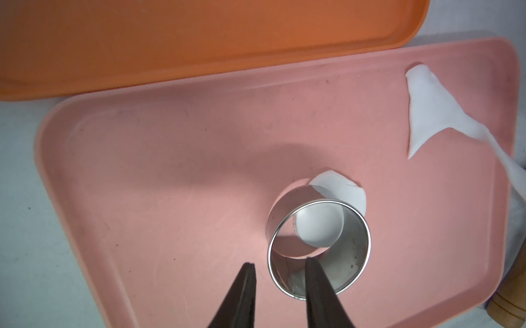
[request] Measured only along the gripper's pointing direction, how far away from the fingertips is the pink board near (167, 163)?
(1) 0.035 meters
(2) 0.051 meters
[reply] 2
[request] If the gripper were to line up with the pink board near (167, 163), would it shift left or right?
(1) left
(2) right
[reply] 1
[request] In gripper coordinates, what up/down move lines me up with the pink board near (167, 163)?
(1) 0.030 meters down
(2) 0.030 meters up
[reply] 2
